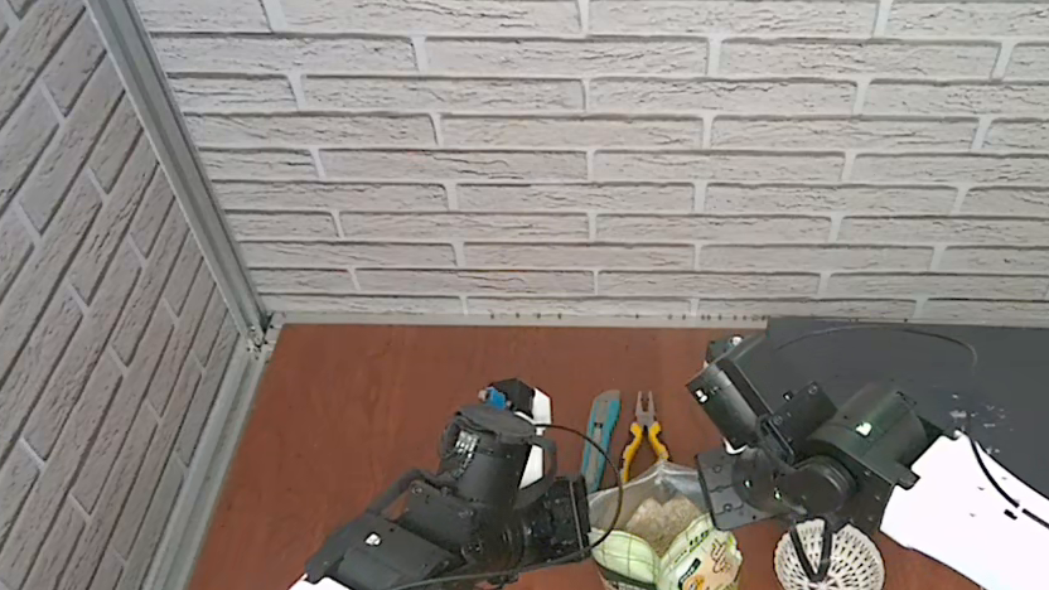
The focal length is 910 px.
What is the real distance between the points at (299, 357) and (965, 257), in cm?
88.6
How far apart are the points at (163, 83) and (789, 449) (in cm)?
82.5
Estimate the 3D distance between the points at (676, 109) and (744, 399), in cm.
54.2
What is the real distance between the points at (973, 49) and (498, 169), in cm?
54.6
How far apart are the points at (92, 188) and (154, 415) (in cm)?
26.1
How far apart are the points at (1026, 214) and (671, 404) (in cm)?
50.5
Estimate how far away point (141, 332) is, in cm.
100.0
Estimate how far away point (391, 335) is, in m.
1.235
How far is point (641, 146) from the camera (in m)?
1.067
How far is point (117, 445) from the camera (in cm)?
95.9
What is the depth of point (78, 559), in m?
0.897
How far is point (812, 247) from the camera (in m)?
1.184
